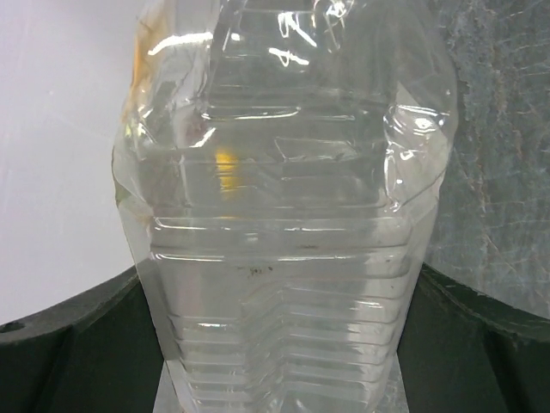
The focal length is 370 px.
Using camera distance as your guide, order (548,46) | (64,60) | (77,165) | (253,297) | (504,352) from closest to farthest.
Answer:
(504,352) < (253,297) < (548,46) < (64,60) < (77,165)

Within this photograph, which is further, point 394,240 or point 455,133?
point 455,133

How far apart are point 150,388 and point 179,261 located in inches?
2.04

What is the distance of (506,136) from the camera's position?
0.24m

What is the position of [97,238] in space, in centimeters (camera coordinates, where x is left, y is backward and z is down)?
(28.0, -59.4, 5.1)

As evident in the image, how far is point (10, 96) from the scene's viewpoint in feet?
1.63

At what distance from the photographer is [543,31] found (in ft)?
0.76

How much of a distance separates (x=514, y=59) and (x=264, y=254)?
252 millimetres

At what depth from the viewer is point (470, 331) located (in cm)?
7.8

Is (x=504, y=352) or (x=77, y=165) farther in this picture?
(x=77, y=165)

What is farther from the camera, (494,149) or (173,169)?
(494,149)

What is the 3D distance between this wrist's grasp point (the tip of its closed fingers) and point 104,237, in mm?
529

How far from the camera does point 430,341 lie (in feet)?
0.33

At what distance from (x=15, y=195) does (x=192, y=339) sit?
541 mm

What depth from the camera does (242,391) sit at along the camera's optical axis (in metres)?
0.11

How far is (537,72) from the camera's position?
0.23m

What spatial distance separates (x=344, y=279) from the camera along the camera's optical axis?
0.296 feet

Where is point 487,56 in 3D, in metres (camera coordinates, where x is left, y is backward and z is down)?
(-0.151, -0.257, -0.107)

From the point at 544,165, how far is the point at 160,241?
0.24 m

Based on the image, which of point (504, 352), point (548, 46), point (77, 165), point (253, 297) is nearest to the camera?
point (504, 352)

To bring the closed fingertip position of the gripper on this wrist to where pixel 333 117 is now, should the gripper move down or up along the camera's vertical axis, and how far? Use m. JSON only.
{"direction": "up", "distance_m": 0.039}

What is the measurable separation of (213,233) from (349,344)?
0.05 meters

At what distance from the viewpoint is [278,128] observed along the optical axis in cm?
8.3

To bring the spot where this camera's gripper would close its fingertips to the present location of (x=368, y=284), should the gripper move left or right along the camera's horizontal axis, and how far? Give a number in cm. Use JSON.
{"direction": "right", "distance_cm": 2.0}

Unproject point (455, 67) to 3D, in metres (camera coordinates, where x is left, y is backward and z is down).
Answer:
(-0.137, -0.275, -0.105)

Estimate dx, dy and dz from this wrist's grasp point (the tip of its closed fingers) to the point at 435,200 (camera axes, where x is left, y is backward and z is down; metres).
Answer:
(-0.117, -0.126, -0.024)

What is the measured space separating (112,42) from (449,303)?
23.69 inches
